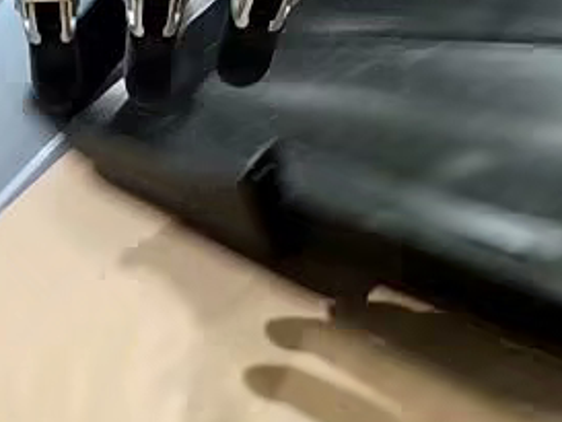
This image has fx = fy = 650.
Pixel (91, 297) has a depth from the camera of 0.305 m.
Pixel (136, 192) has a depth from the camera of 0.330 m.
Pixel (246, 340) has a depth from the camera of 0.260 m.
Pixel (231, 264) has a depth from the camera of 0.284 m.
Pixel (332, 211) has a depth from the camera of 0.241 m.
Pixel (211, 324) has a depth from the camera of 0.270 m.
